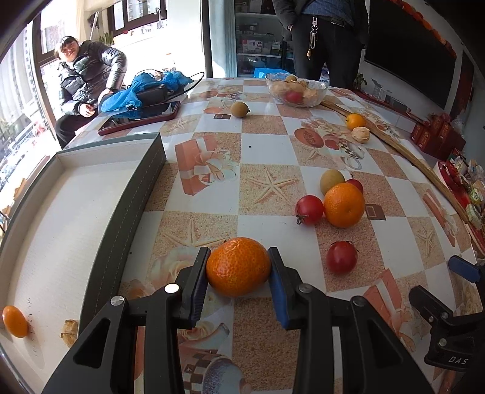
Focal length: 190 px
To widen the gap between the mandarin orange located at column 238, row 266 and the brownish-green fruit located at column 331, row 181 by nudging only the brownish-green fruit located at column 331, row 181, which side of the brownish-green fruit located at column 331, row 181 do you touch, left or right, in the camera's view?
left

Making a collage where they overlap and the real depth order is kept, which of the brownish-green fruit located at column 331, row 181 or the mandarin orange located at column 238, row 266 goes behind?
the brownish-green fruit

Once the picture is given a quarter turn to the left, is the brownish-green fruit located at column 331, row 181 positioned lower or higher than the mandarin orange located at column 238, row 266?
higher

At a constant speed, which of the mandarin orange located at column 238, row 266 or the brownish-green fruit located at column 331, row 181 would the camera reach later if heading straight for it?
the brownish-green fruit

